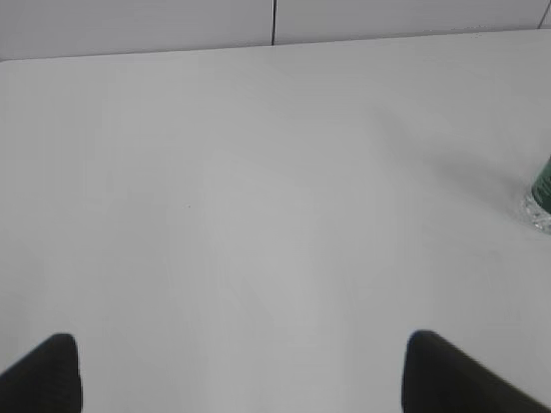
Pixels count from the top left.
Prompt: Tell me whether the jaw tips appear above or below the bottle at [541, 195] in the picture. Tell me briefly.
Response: The jaw tips appear below the bottle at [541, 195] in the picture.

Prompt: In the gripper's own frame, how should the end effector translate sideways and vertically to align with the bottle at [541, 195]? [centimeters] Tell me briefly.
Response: Shift 27.6 cm right and 6.2 cm down.

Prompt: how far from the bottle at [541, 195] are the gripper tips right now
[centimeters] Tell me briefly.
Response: 43.6 cm, roughly.

